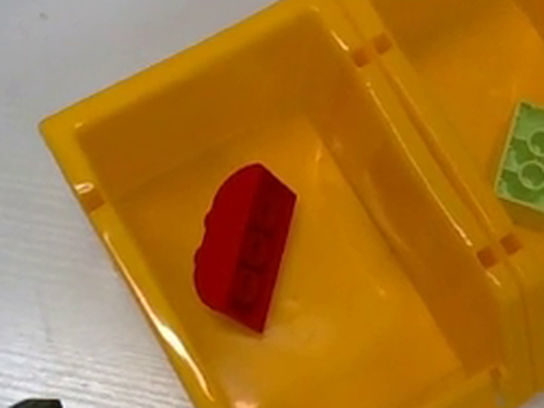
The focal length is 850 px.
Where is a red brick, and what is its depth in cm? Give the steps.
Pixel: (243, 241)
Endpoints: (223, 315), (262, 165)
Apparent size = sqrt((262 - 223)**2 + (315 - 165)**2) = 155 px
Real size ~ 6.3 cm
Depth = focal length * real size / apparent size = 850 * 6.3 / 155 = 34.5 cm
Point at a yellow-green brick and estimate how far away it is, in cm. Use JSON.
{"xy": [538, 159], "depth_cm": 37.5}
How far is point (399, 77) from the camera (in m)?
0.311
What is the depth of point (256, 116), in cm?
35.7
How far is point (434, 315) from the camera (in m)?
0.370
